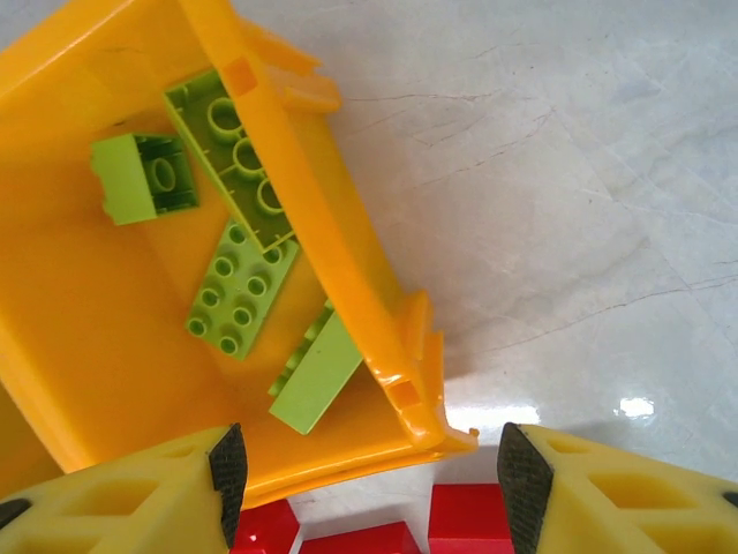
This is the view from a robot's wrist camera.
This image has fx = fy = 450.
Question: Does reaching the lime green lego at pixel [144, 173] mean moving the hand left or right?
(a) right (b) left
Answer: b

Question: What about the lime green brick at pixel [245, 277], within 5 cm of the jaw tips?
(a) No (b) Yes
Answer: a

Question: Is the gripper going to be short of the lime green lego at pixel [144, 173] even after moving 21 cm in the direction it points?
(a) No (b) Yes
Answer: a

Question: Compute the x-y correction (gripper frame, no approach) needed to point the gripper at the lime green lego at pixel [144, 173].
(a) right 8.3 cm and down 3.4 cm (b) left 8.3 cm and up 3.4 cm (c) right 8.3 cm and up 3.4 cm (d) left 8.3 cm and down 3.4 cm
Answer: b

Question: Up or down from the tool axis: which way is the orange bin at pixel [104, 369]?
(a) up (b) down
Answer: b

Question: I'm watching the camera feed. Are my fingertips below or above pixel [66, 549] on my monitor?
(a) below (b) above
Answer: b

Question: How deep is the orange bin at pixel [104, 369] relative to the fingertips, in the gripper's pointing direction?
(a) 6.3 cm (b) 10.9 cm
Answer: a

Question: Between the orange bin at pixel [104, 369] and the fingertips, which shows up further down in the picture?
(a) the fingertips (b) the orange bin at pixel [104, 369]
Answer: a

